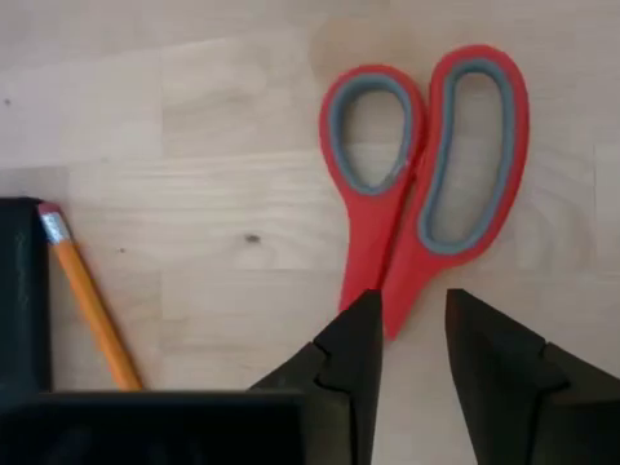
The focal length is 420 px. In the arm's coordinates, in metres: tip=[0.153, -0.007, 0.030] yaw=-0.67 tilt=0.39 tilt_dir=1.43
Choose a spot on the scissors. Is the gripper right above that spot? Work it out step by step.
Scissors: pixel (397, 256)
Where the gripper would land: (424, 284)
Gap right in the image ≈ -0.009 m
Gap up in the image ≈ 0.010 m
Image right, in the arm's axes = (cos(yaw), sin(yaw)) = (cos(-0.67), sin(-0.67)) = (0.784, -0.621)
Image up, in the arm's axes = (-sin(yaw), cos(yaw)) = (0.621, 0.784)
Move = gap right · image right + gap up · image up = -0.009 · (0.784, -0.621) + 0.010 · (0.621, 0.784) = (-0.001, 0.013) m
New position = tip + move = (0.153, -0.007) + (-0.001, 0.013) = (0.152, 0.006) m
Length of the move = √((-0.001)² + 0.013²) = 0.013 m
Lined up (within 0.02 m)? 0.013 < 0.02, so yes
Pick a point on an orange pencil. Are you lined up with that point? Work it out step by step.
Orange pencil: pixel (127, 379)
Where the gripper would land: (424, 284)
Gap right in the image ≈ -0.128 m
Gap up in the image ≈ -0.046 m
Image right, in the arm's axes = (cos(yaw), sin(yaw)) = (cos(-0.67), sin(-0.67)) = (0.784, -0.621)
Image up, in the arm's axes = (-sin(yaw), cos(yaw)) = (0.621, 0.784)
Move = gap right · image right + gap up · image up = -0.128 · (0.784, -0.621) + (-0.046) · (0.621, 0.784) = (-0.129, 0.043) m
New position = tip + move = (0.153, -0.007) + (-0.129, 0.043) = (0.024, 0.036) m
Length of the move = √((-0.129)² + 0.043²) = 0.136 m
Lined up (within 0.02 m)? 0.136 ≥ 0.02, so no
